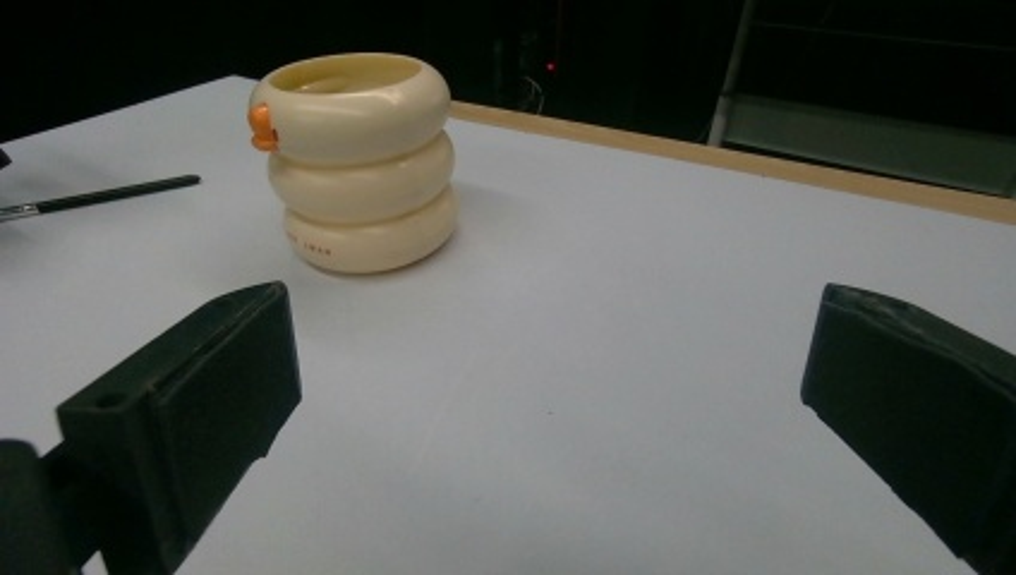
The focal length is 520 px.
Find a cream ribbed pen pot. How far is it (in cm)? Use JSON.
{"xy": [348, 111], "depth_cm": 23.3}
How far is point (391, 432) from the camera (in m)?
0.21
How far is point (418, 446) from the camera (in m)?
0.20
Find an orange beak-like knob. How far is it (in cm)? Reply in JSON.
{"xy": [259, 118], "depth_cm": 24.0}
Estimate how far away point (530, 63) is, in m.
1.77
